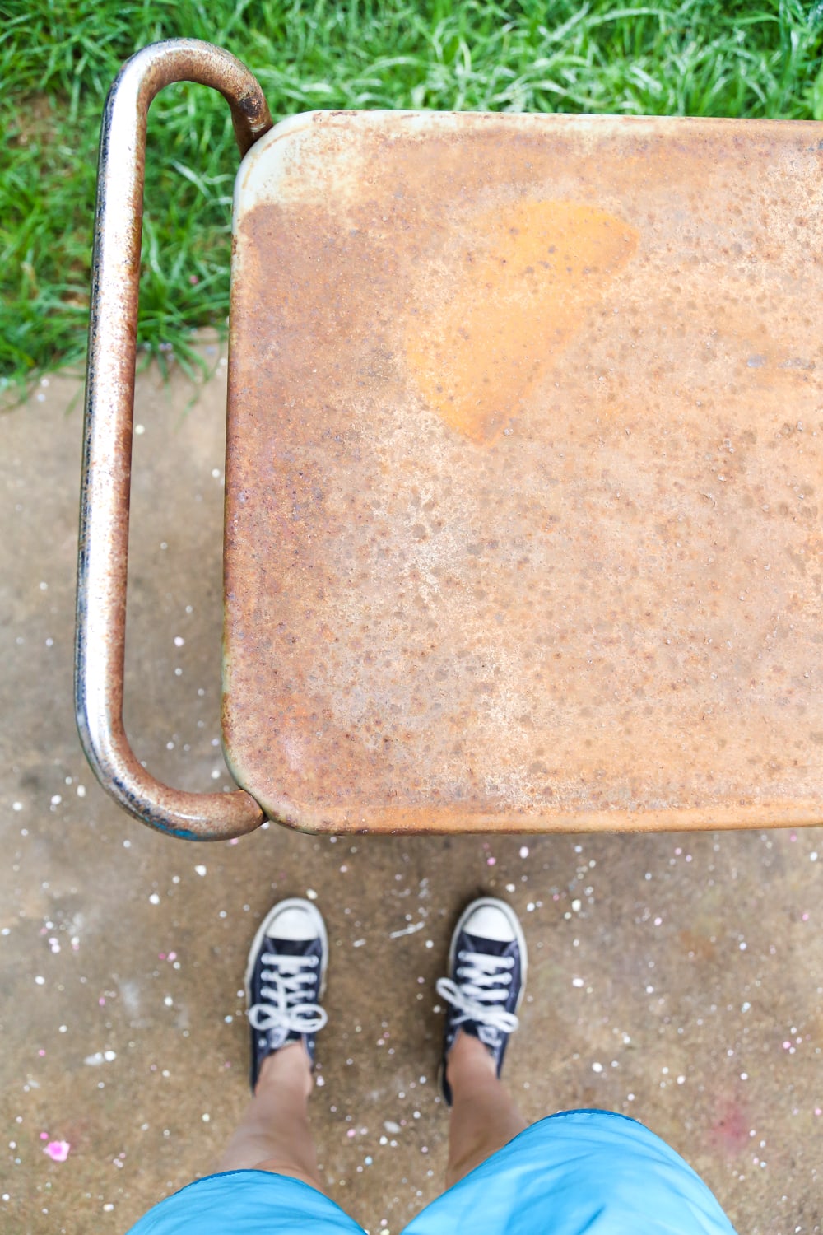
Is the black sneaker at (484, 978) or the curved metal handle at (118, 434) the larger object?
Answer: The curved metal handle.
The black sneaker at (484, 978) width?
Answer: 9.6 cm.
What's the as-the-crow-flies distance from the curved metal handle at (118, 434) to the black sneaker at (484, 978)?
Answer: 75.8 cm.
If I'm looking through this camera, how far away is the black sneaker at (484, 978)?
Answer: 108.9 cm.
